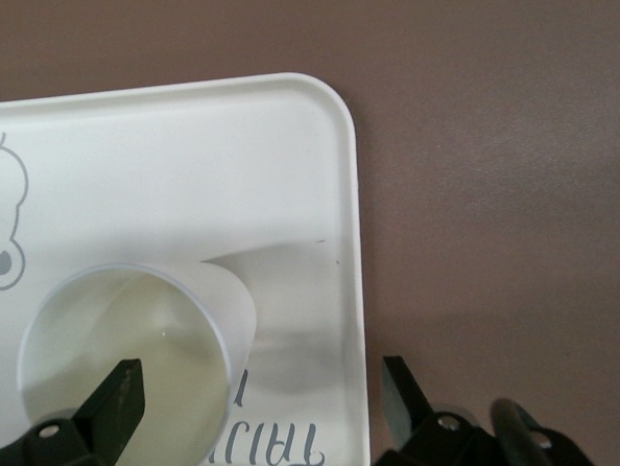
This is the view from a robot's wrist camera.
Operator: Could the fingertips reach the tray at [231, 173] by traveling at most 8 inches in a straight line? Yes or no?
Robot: Yes
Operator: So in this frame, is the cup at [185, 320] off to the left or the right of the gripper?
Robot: Left
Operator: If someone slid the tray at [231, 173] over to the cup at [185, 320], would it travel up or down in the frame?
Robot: Down
